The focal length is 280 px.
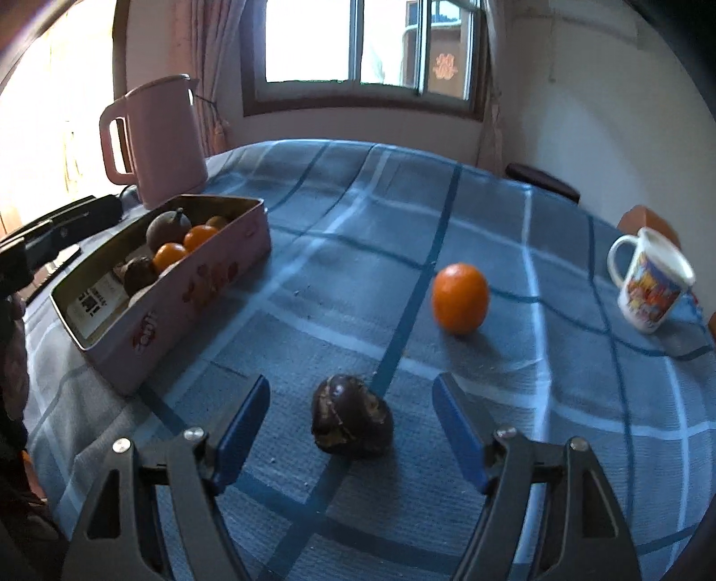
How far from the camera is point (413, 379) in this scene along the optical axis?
0.155 meters

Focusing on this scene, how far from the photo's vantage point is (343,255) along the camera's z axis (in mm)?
241

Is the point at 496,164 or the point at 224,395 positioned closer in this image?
the point at 224,395

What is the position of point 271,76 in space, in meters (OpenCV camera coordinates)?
(-0.361, -1.068, 0.900)

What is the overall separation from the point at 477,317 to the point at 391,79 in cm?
178.0

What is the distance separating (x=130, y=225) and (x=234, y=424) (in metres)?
0.277

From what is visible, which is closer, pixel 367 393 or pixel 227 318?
pixel 367 393

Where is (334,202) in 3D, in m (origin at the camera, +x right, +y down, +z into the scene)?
(-0.019, -0.128, 0.321)

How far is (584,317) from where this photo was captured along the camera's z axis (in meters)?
0.193

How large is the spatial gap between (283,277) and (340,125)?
4.355 ft

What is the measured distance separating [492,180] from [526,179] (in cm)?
171.5

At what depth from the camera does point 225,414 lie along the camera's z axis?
7.9 cm

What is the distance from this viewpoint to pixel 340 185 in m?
0.346

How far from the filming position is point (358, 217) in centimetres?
28.8

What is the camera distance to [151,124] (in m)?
0.275

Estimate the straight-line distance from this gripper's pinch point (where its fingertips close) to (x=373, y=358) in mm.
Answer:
39

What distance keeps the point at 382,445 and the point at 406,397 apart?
0.143 ft

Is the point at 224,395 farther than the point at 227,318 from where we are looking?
No

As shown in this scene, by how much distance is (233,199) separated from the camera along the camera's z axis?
0.798ft

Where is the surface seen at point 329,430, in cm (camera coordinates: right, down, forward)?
(-0.8, 5.0, 10.2)

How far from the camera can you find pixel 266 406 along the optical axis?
0.105 m

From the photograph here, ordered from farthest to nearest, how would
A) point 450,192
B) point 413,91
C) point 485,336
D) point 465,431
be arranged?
1. point 413,91
2. point 450,192
3. point 485,336
4. point 465,431

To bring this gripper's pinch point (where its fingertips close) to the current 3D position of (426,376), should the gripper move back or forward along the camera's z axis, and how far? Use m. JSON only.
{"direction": "forward", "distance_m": 0.027}

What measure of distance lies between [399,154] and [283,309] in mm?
292

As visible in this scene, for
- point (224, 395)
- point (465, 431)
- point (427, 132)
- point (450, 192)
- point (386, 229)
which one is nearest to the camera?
point (465, 431)

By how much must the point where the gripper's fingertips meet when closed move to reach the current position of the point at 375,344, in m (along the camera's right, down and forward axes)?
(0.015, -0.012, 0.043)

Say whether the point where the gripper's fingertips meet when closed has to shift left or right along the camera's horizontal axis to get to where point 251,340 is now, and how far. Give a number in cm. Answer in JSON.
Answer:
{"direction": "left", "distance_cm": 6.6}
